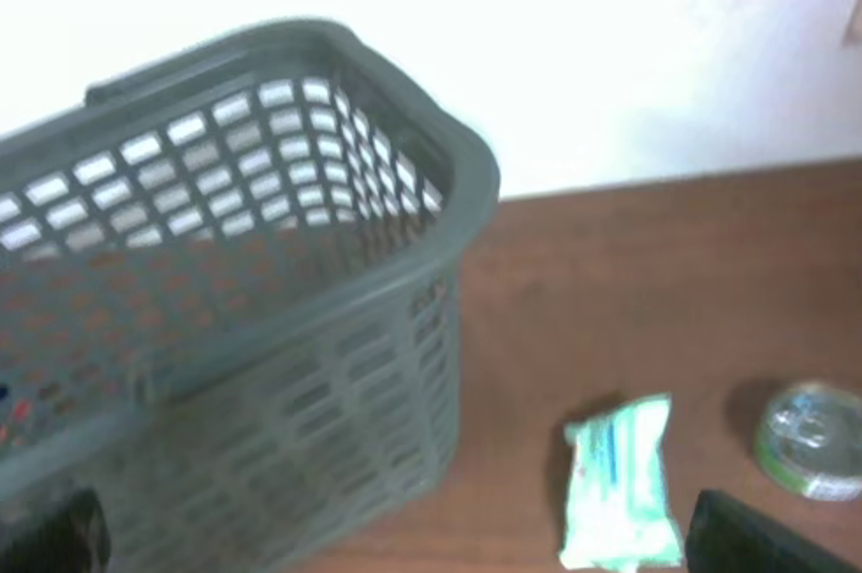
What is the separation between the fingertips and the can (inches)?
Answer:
Estimated at 16.3in.
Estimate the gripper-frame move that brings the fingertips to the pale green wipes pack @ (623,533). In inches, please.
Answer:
5.6in right, 8.4in down and 8.0in forward, gripper frame.
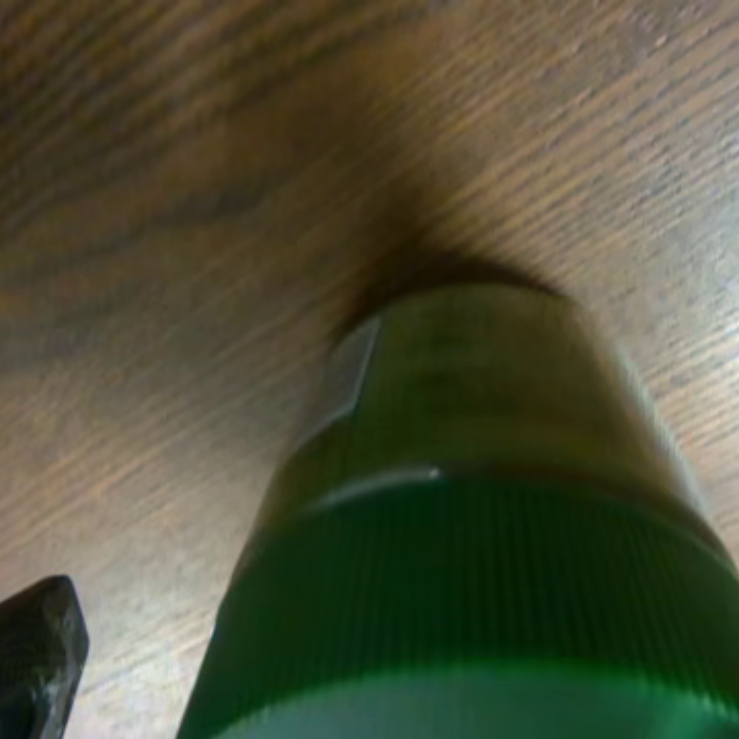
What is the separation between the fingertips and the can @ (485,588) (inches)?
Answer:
Estimated at 1.6in.
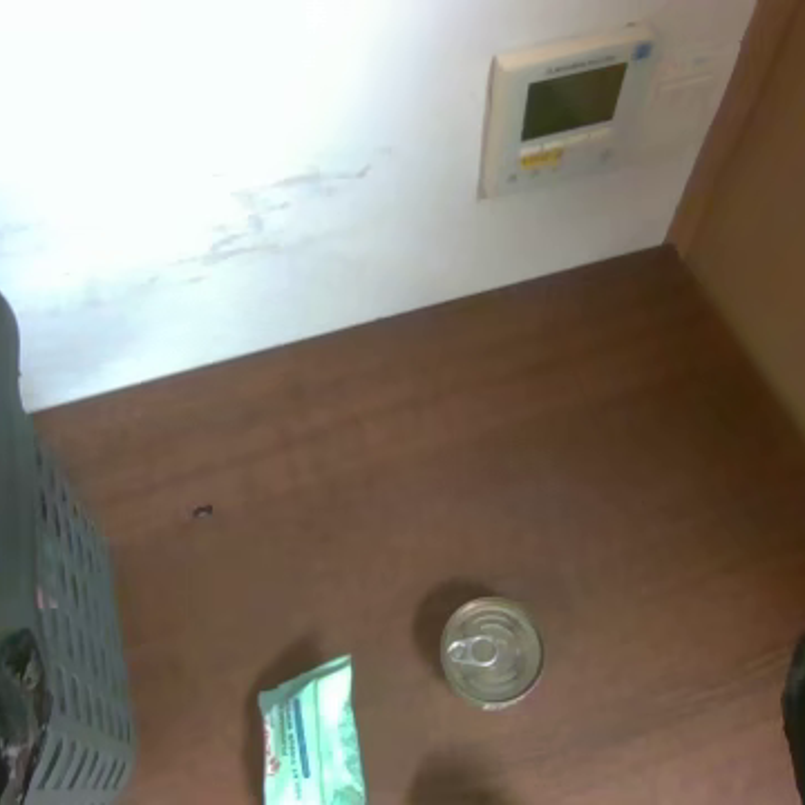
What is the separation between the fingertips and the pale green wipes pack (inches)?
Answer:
Estimated at 17.3in.
